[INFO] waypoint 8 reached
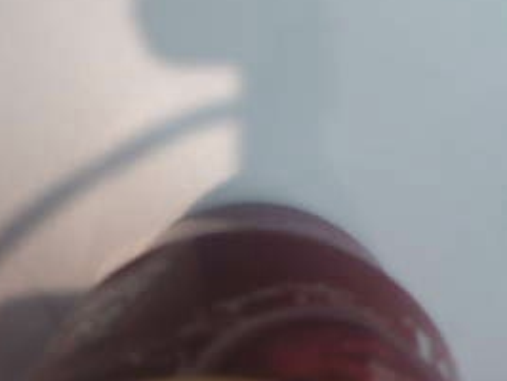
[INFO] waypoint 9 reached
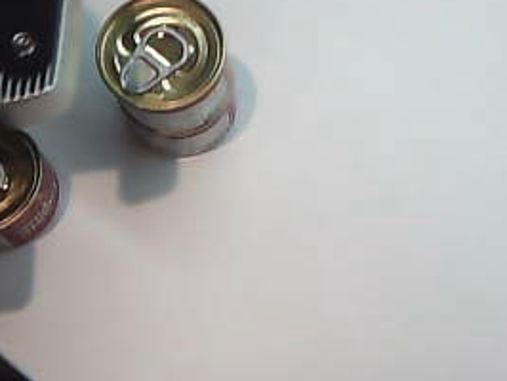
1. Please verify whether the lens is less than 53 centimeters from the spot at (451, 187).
yes
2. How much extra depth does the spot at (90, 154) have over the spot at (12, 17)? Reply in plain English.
The spot at (90, 154) sits 15.5 centimeters further back.
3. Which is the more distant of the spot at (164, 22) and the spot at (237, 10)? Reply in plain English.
Probably the spot at (237, 10).
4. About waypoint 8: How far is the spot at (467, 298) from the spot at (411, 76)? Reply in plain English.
Close to 3.9 centimeters.
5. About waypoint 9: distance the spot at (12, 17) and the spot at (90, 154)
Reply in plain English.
Approximately 15.9 centimeters.
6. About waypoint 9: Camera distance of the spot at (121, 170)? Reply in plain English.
Maybe 42.8 centimeters.
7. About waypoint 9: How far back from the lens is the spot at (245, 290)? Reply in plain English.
The camera is 41.1 centimeters from the spot at (245, 290).
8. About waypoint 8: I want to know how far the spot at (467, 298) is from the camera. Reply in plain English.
14.6 centimeters from the camera.
